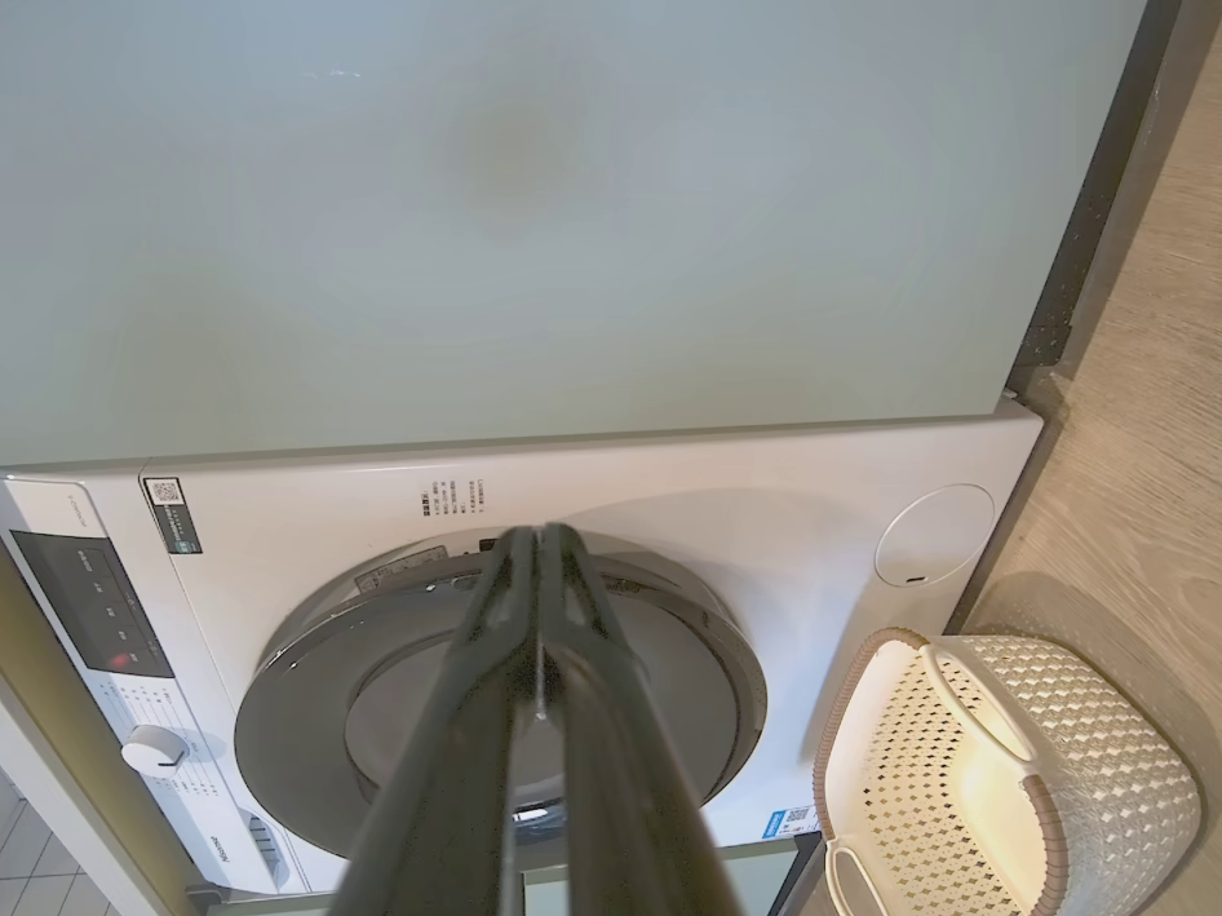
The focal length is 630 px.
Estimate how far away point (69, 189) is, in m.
0.324
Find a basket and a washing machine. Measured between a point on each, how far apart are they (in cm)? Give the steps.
Basket: at (1027, 728), depth ≈ 39.9 cm
Washing machine: at (252, 583), depth ≈ 46.8 cm
Offset across the image ≈ 53.9 cm
Depth offset = 46.8 − 39.9 = 6.9 cm
Distance = √(offset across the image² + depth offset²) = √(53.9² + 6.9²) = 54.3 cm
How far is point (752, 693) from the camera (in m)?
0.543
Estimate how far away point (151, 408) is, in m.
0.390
